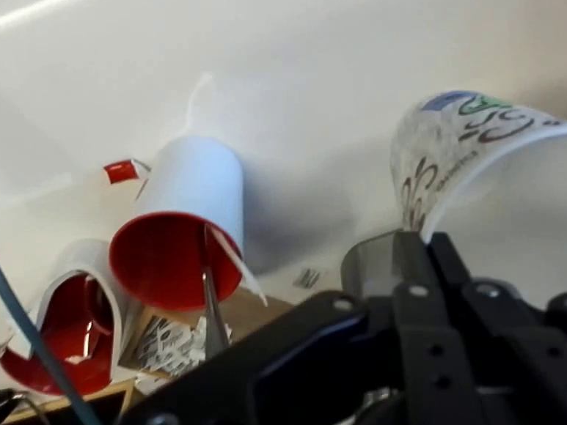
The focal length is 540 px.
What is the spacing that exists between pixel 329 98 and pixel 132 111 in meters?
0.153

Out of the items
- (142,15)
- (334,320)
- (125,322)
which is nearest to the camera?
(334,320)

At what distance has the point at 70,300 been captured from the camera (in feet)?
1.587

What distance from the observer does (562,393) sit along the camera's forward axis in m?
0.083

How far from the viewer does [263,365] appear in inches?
3.92

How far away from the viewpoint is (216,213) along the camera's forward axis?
0.361 m

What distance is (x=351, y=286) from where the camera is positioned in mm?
497

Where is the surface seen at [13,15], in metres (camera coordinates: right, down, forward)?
(-0.183, -0.135, 0.383)

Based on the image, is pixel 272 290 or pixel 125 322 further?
pixel 272 290

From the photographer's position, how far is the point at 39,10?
38.1cm

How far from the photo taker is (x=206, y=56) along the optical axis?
0.397 m

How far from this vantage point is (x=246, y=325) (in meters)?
0.528

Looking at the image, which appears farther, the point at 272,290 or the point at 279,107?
the point at 272,290

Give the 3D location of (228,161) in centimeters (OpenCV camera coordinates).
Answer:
(-4.3, -4.0, 42.9)

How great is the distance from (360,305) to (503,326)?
1.22 inches

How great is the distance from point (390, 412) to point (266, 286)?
1.507 ft

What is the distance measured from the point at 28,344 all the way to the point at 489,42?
40.7 centimetres

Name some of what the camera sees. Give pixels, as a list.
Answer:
- cup (472, 144)
